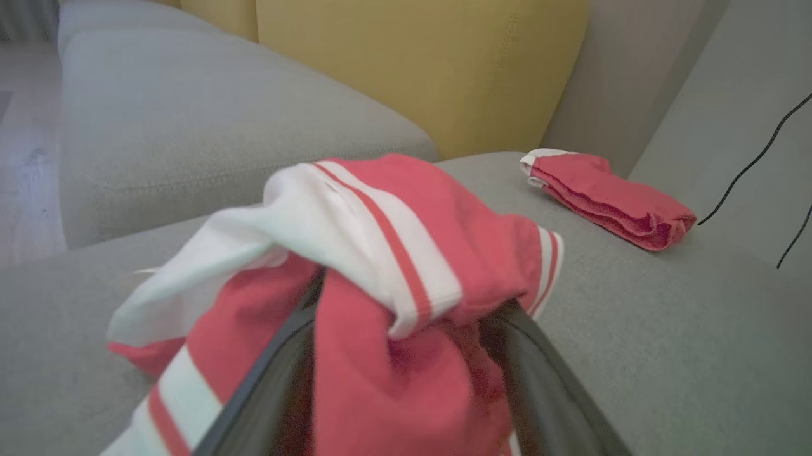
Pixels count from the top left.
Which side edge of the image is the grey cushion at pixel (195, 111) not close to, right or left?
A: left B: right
B
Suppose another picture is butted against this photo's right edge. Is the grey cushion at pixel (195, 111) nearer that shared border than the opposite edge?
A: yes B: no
B
